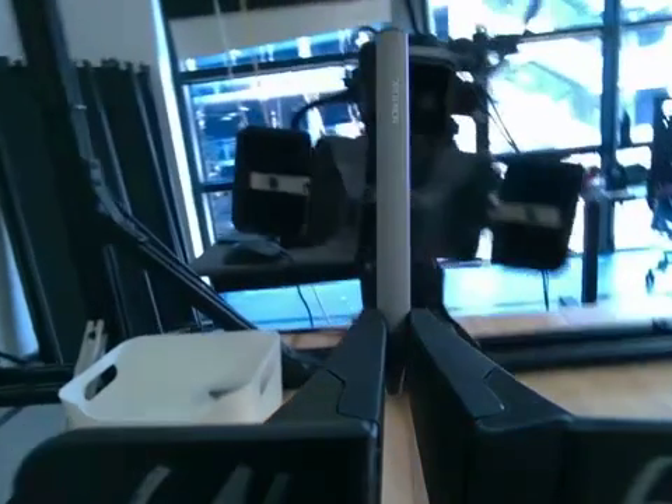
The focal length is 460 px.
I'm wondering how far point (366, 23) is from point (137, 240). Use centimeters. Roughly 295.6 cm.
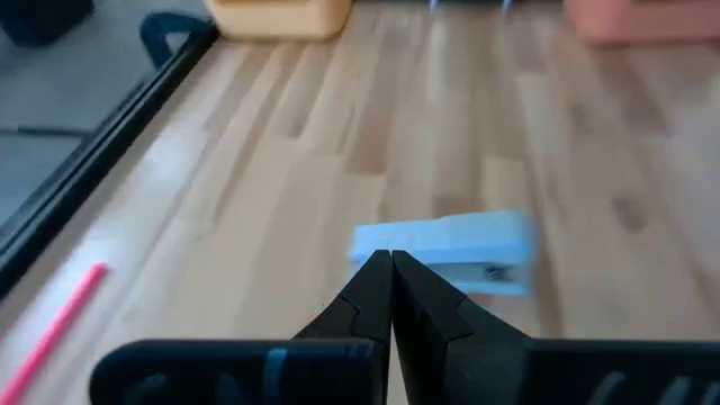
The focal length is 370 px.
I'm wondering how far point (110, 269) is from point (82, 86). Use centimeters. Roughly 252.0 cm.
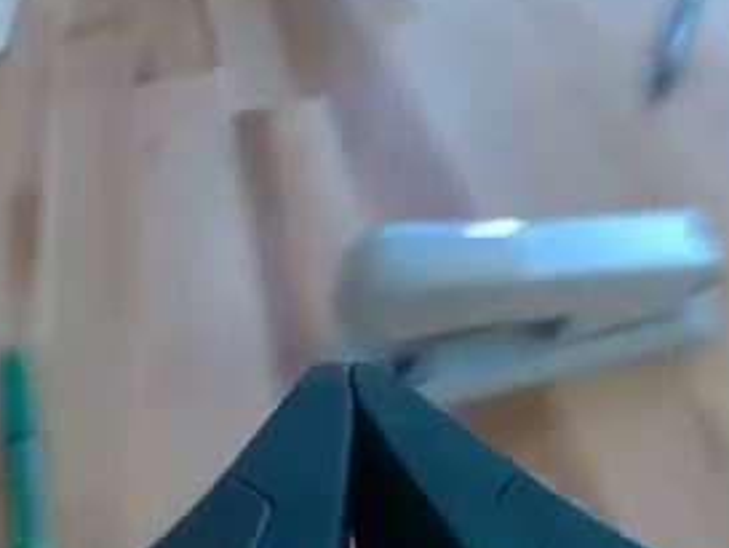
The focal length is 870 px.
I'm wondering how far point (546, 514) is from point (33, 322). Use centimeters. Roughly 28.8 cm.
